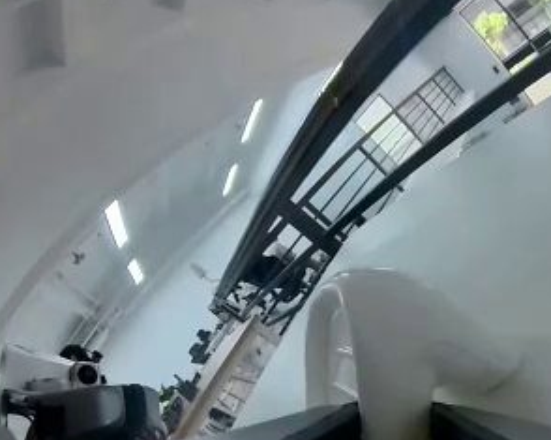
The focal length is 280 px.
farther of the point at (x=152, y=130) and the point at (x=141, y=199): point at (x=141, y=199)
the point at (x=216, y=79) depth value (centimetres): 351
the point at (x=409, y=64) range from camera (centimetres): 595
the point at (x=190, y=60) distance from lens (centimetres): 340
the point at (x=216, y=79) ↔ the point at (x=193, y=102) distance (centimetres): 46
